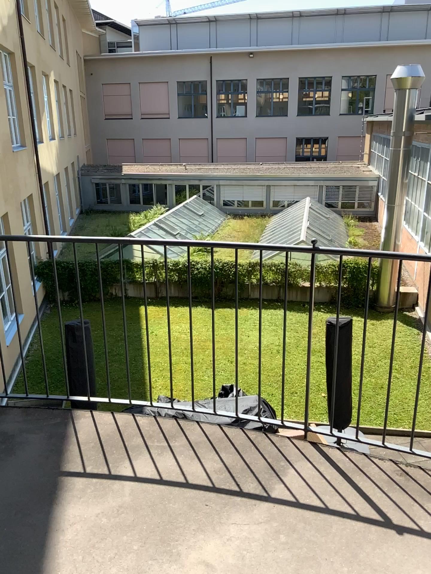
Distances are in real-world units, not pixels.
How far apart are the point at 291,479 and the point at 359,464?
0.35 m

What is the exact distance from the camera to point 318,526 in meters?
1.94

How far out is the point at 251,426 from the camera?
2.54 m

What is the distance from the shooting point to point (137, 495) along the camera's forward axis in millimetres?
2117

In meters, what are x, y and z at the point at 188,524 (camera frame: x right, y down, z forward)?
(-0.11, 1.00, 1.96)

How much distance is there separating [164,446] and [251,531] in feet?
2.20

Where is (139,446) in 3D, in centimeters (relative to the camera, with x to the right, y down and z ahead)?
(-38, 84, 243)

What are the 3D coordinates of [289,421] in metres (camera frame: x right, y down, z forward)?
(0.40, 0.76, 2.56)

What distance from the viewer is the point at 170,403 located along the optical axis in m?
2.76

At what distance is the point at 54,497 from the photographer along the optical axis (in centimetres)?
211

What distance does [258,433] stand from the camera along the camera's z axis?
8.21 feet

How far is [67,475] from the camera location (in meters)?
2.23

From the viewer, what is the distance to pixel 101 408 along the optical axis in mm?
2738

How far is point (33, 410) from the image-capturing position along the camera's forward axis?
2752 millimetres
